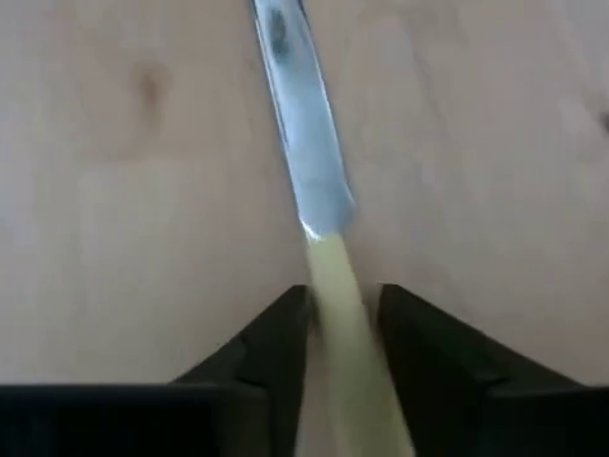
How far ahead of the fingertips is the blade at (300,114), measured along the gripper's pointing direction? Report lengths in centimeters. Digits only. 0.6
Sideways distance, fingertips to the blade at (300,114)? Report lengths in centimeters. 1.1 to the left
